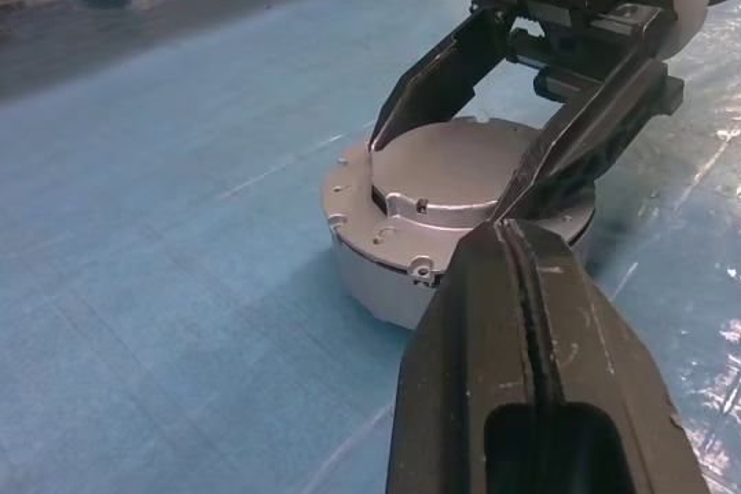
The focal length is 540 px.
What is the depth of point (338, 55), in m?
0.398
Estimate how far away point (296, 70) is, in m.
0.384
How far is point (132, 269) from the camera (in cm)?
22.3
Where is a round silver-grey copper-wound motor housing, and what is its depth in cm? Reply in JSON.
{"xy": [402, 202], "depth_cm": 16.8}
